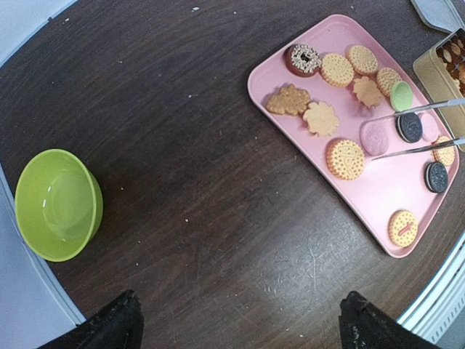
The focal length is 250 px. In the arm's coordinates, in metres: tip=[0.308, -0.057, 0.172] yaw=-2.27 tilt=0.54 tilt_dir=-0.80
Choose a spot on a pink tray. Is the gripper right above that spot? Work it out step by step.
Pink tray: at (389, 185)
Going straight down, the gripper lands at: (231, 248)
Error right in the image: about 0.203 m
Error up in the image: about 0.070 m
Image right, in the arm's axes = (cos(yaw), sin(yaw)) = (cos(-2.27), sin(-2.27)) = (-0.644, -0.765)
Image up, in the arm's axes = (-sin(yaw), cos(yaw)) = (0.765, -0.644)
Move = error right * image right + error up * image up = 0.203 * (-0.644, -0.765) + 0.070 * (0.765, -0.644) = (-0.077, -0.200) m
Target = tip + move = (0.308, -0.057) + (-0.077, -0.200) = (0.231, -0.257) m
Distance to move = sqrt((-0.077)^2 + (-0.200)^2) = 0.214 m
Lined up (within 0.02 m)? 0.214 >= 0.02, so no
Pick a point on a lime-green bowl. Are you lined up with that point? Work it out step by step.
Lime-green bowl: at (59, 201)
Going straight down, the gripper lands at: (231, 248)
Error right in the image: about -0.203 m
Error up in the image: about 0.045 m
Image right, in the arm's axes = (cos(yaw), sin(yaw)) = (cos(-2.27), sin(-2.27)) = (-0.644, -0.765)
Image up, in the arm's axes = (-sin(yaw), cos(yaw)) = (0.765, -0.644)
Move = error right * image right + error up * image up = -0.203 * (-0.644, -0.765) + 0.045 * (0.765, -0.644) = (0.165, 0.126) m
Target = tip + move = (0.308, -0.057) + (0.165, 0.126) = (0.473, 0.069) m
Distance to move = sqrt(0.165^2 + 0.126^2) = 0.208 m
Lined up (within 0.02 m)? 0.208 >= 0.02, so no
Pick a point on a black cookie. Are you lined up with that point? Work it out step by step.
Black cookie: at (409, 126)
Going straight down, the gripper lands at: (231, 248)
Error right in the image: about 0.241 m
Error up in the image: about 0.150 m
Image right, in the arm's axes = (cos(yaw), sin(yaw)) = (cos(-2.27), sin(-2.27)) = (-0.644, -0.765)
Image up, in the arm's axes = (-sin(yaw), cos(yaw)) = (0.765, -0.644)
Move = error right * image right + error up * image up = 0.241 * (-0.644, -0.765) + 0.150 * (0.765, -0.644) = (-0.040, -0.281) m
Target = tip + move = (0.308, -0.057) + (-0.040, -0.281) = (0.268, -0.338) m
Distance to move = sqrt((-0.040)^2 + (-0.281)^2) = 0.284 m
Lined up (within 0.02 m)? 0.284 >= 0.02, so no
